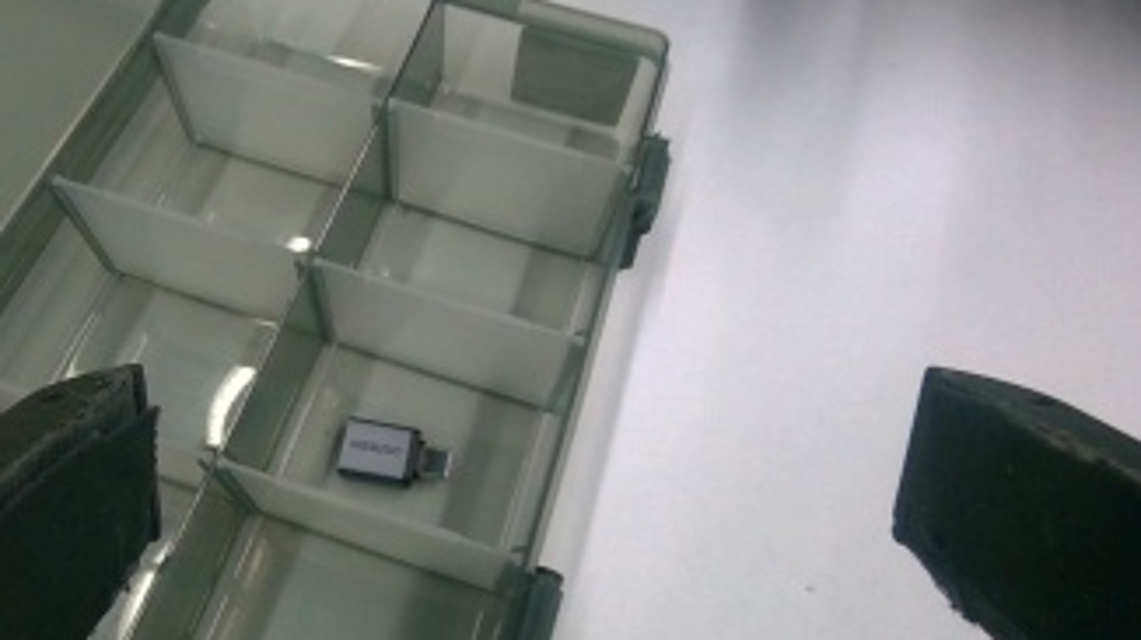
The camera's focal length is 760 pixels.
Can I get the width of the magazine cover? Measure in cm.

No magazine cover in view, so I can't say.

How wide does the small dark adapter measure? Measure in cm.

About 1.4 centimetres, judging by the image.

